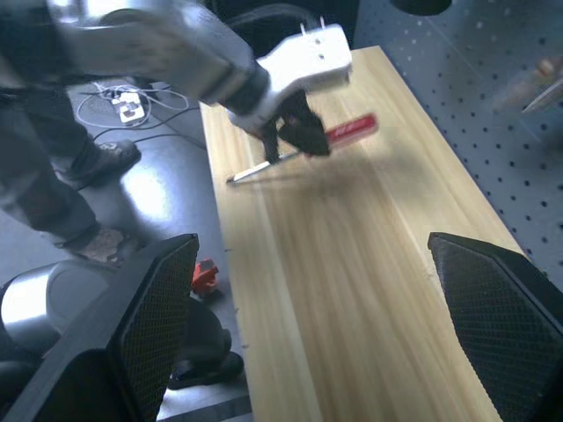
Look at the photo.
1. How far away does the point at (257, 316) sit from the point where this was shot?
318 mm.
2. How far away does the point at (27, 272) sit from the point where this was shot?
364 mm.
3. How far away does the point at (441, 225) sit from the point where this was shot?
360 mm.
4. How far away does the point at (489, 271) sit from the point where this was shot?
75 mm.
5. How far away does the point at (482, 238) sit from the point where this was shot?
349 mm.
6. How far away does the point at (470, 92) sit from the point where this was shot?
369 mm.
